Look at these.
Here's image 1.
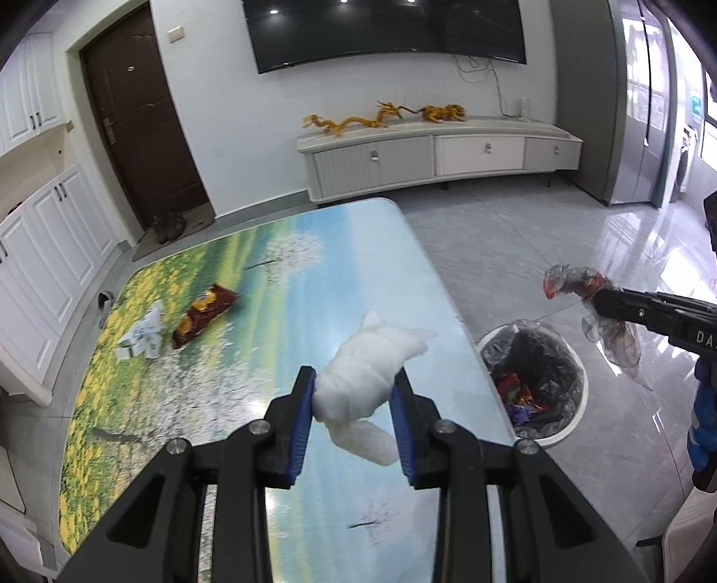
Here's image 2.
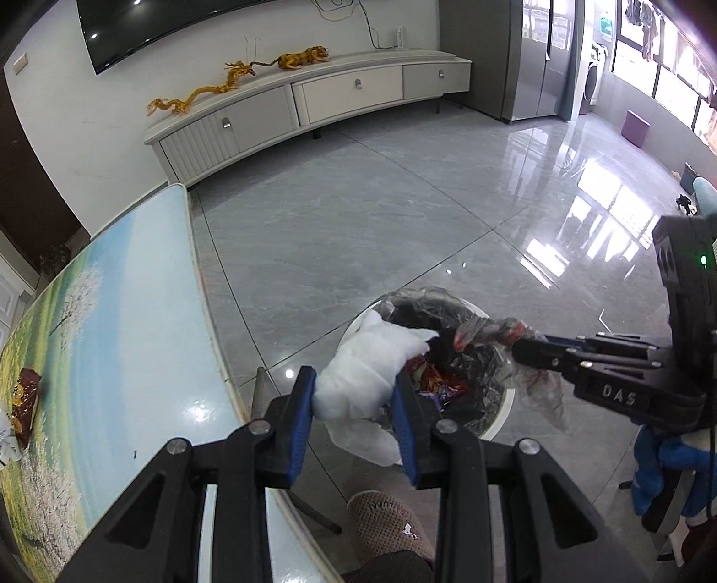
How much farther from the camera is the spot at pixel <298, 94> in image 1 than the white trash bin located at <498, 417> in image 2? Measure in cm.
87.1cm

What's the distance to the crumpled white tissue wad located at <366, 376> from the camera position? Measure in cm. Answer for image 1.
Around 10.4cm

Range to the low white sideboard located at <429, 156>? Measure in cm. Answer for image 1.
Around 125.3cm

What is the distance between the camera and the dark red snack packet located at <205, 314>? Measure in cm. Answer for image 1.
Around 31.4cm

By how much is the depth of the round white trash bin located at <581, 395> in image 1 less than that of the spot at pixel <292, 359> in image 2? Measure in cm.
29.9cm

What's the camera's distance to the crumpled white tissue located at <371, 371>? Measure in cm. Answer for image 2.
Around 10.4cm

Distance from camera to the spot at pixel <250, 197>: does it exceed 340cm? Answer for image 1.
No

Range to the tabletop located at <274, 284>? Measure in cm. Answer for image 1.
Around 36.7cm

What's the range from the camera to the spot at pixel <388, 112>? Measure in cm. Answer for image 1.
Around 121.2cm

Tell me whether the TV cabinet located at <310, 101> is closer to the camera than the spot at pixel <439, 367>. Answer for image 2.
No

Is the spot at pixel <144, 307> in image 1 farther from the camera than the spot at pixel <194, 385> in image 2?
Yes

